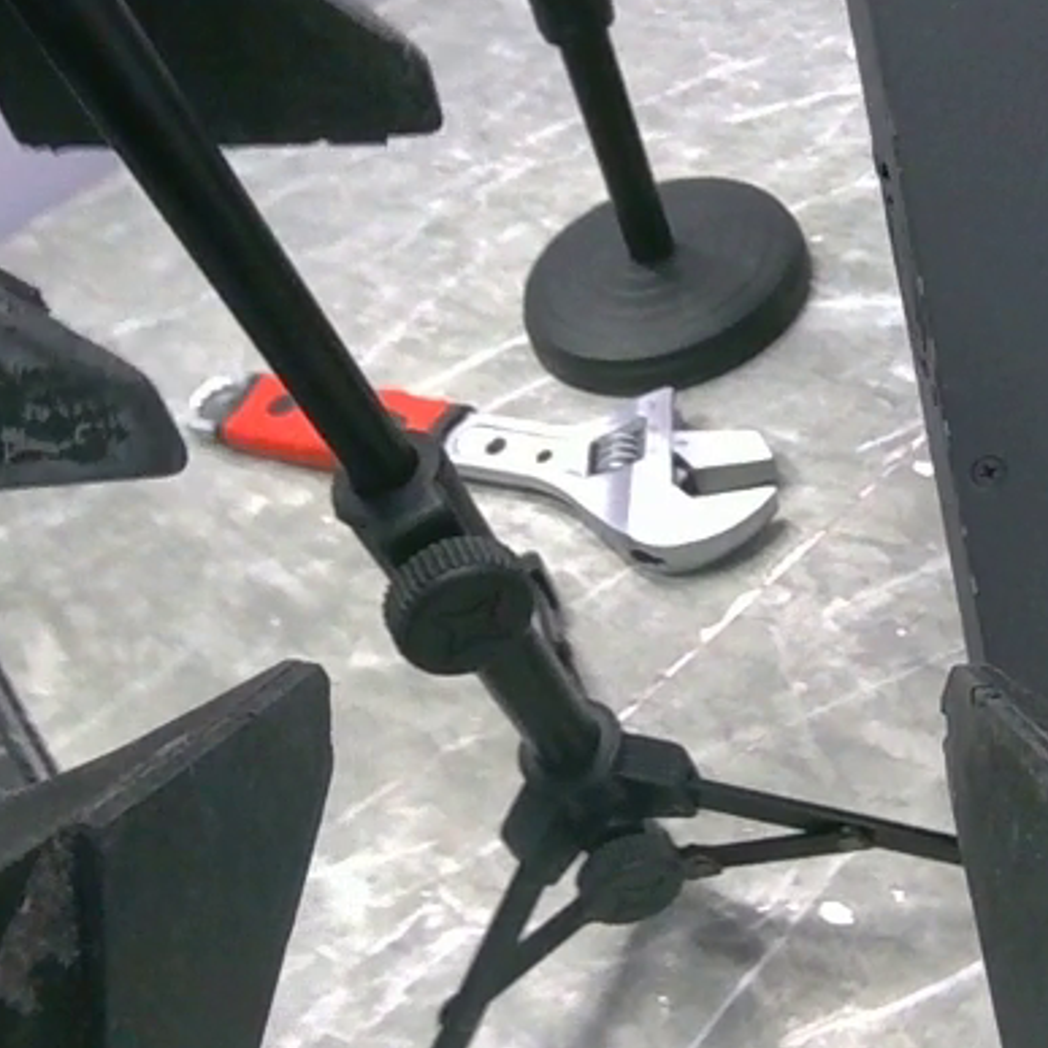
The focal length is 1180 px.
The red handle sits 17.2 inches from the camera.
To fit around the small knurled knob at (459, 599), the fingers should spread 0.9 inches.
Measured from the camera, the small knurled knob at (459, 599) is 6.6 inches away.
